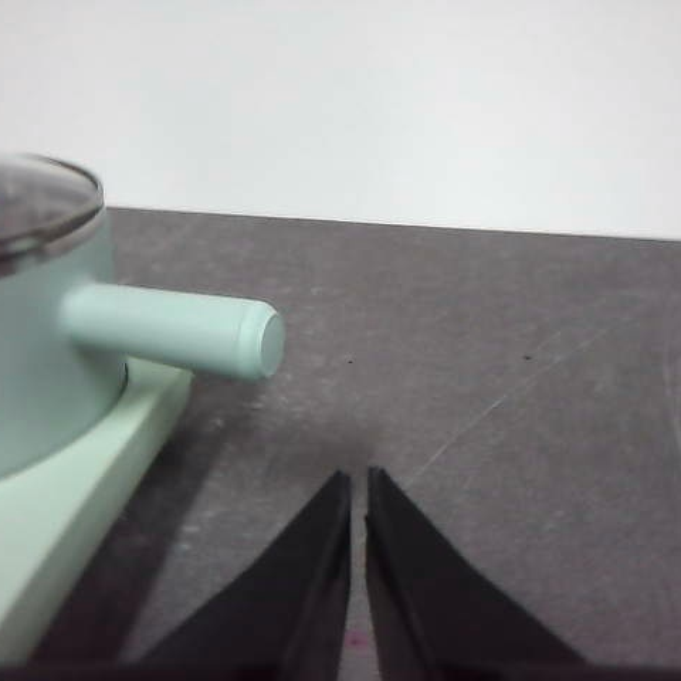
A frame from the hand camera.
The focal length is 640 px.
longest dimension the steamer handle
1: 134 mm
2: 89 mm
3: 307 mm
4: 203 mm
2
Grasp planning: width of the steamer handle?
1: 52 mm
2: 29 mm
2
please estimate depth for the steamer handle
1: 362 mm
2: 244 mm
2
